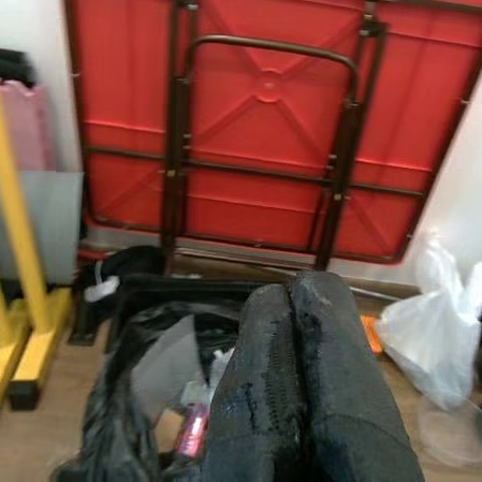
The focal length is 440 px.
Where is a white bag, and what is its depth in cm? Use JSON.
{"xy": [429, 332], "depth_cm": 109.7}
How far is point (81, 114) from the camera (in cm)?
98.5
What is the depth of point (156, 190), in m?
1.093
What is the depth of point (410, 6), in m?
0.865
